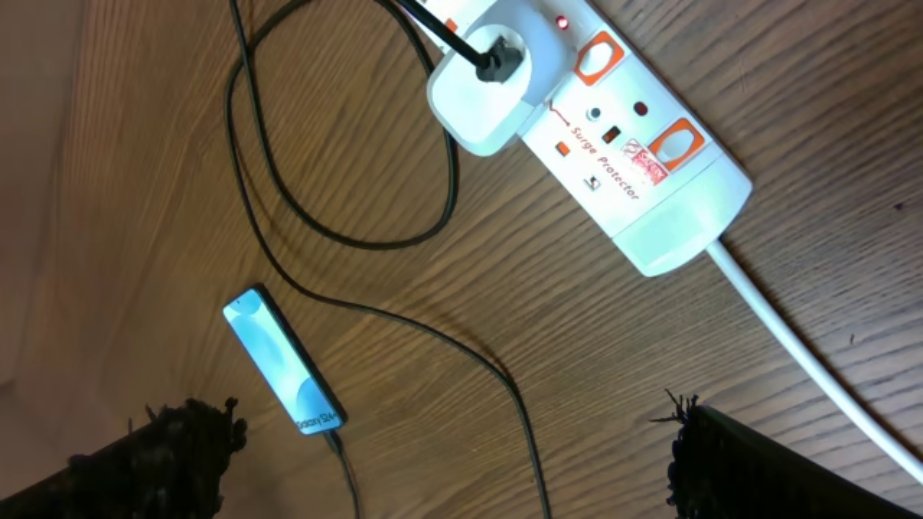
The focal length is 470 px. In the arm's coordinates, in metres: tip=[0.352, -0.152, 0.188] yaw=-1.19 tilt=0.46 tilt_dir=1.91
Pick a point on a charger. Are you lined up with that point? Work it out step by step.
Charger: pixel (493, 59)
Where the gripper would land: (609, 206)
Gap right in the image ≈ -0.052 m
Gap up in the image ≈ 0.067 m
Image right, in the arm's axes = (cos(yaw), sin(yaw)) = (cos(-1.19), sin(-1.19)) = (0.372, -0.928)
Image up, in the arm's axes = (-sin(yaw), cos(yaw)) = (0.928, 0.372)
Move = gap right * image right + gap up * image up = -0.052 * (0.372, -0.928) + 0.067 * (0.928, 0.372) = (0.043, 0.073) m
New position = tip + move = (0.352, -0.152) + (0.043, 0.073) = (0.395, -0.079) m
Distance to move = sqrt(0.043^2 + 0.073^2) = 0.085 m
Lined up (within 0.02 m)? 0.085 >= 0.02, so no
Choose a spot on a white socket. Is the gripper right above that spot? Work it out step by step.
White socket: pixel (642, 166)
Where the gripper would land: (609, 206)
Gap right in the image ≈ 0.012 m
Gap up in the image ≈ 0.021 m
Image right, in the arm's axes = (cos(yaw), sin(yaw)) = (cos(-1.19), sin(-1.19)) = (0.372, -0.928)
Image up, in the arm's axes = (-sin(yaw), cos(yaw)) = (0.928, 0.372)
Move = gap right * image right + gap up * image up = 0.012 * (0.372, -0.928) + 0.021 * (0.928, 0.372) = (0.024, -0.003) m
New position = tip + move = (0.352, -0.152) + (0.024, -0.003) = (0.376, -0.155) m
Distance to move = sqrt(0.024^2 + (-0.003)^2) = 0.024 m
Lined up (within 0.02 m)? 0.024 >= 0.02, so no
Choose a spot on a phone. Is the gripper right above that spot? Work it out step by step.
Phone: pixel (281, 362)
Where the gripper would land: (609, 206)
Gap right in the image ≈ -0.286 m
Gap up in the image ≈ -0.205 m
Image right, in the arm's axes = (cos(yaw), sin(yaw)) = (cos(-1.19), sin(-1.19)) = (0.372, -0.928)
Image up, in the arm's axes = (-sin(yaw), cos(yaw)) = (0.928, 0.372)
Move = gap right * image right + gap up * image up = -0.286 * (0.372, -0.928) + (-0.205) * (0.928, 0.372) = (-0.297, 0.189) m
New position = tip + move = (0.352, -0.152) + (-0.297, 0.189) = (0.055, 0.037) m
Distance to move = sqrt((-0.297)^2 + 0.189^2) = 0.352 m
Lined up (within 0.02 m)? 0.352 >= 0.02, so no
